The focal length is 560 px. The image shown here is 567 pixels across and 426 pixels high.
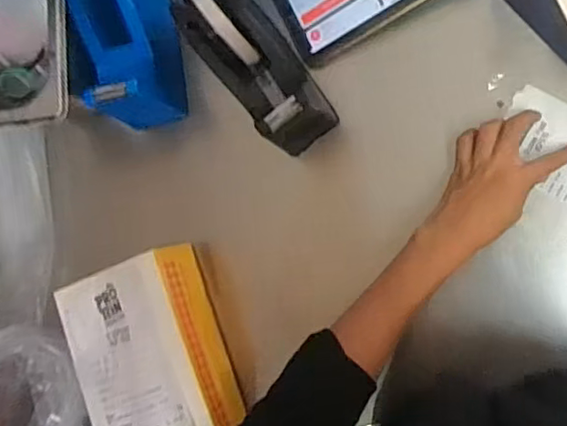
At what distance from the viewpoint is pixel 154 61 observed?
54.3 centimetres

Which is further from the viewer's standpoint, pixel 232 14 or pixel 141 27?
pixel 141 27

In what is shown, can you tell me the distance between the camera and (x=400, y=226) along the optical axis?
502 millimetres

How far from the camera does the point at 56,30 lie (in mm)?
491

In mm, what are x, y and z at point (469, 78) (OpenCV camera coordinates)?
(167, -121, 475)

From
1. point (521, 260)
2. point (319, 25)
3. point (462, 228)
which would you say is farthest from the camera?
point (319, 25)

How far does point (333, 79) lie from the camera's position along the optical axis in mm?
517

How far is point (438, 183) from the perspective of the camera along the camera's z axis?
488 mm

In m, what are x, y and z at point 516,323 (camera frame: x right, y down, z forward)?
(0.198, 0.095, 0.451)

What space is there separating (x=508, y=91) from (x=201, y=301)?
327mm

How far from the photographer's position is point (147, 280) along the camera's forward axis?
48.6 cm

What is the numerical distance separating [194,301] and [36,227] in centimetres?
19.6

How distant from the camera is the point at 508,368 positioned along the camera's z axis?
17.85 inches

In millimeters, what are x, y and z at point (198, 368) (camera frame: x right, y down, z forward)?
(-65, 125, 487)

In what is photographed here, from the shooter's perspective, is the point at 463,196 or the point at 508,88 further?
the point at 508,88

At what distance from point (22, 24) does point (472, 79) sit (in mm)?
416

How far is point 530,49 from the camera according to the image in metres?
0.458

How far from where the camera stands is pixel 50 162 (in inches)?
23.70

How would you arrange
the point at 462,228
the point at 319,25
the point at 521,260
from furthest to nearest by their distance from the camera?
the point at 319,25
the point at 521,260
the point at 462,228

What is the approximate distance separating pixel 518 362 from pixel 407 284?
0.137 metres

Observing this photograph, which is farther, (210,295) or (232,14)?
(210,295)

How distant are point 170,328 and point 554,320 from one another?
12.45 inches

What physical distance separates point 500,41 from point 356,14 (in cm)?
13.3
